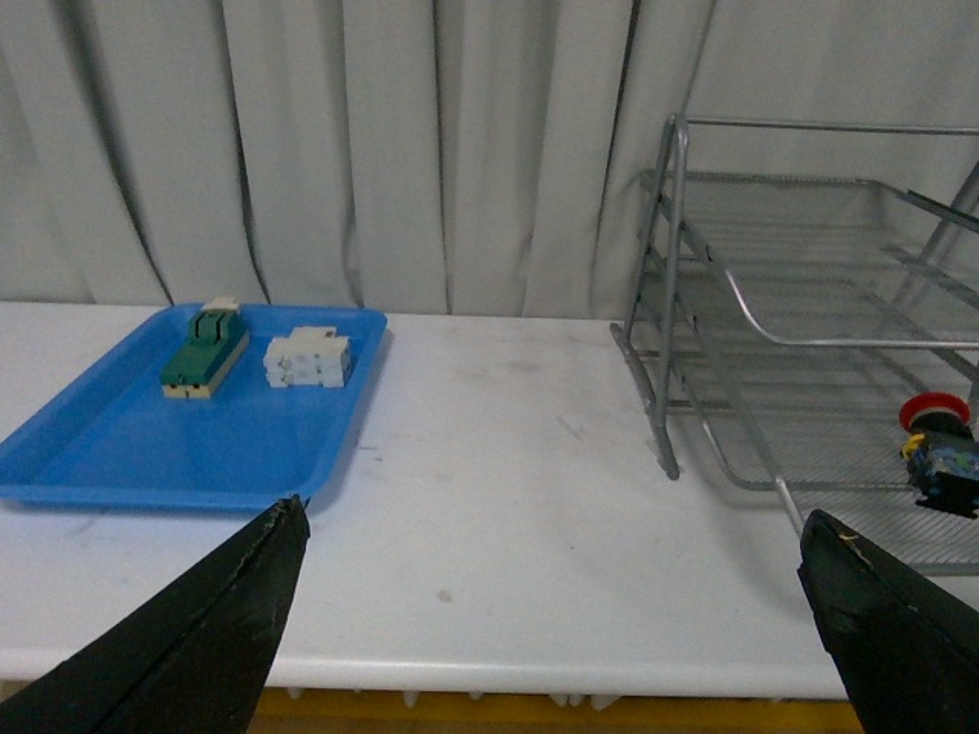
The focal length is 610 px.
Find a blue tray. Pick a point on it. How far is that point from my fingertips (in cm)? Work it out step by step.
Where the fingertips would meet: pixel (542, 504), depth ≈ 10.2 cm
Blue tray: pixel (110, 444), depth ≈ 54.5 cm
Forward = object depth - fingertip depth = 54.5 - 10.2 = 44.3 cm
Right of the fingertips ≈ -34.9 cm
Down from the fingertips ≈ 4.0 cm
Total distance = sqrt(forward^2 + right^2 + down^2) = sqrt(44.3^2 + (-34.9)^2 + 4.0^2) = 56.5 cm
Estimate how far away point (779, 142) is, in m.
0.620
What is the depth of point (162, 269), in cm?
73.9
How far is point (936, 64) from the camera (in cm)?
60.9
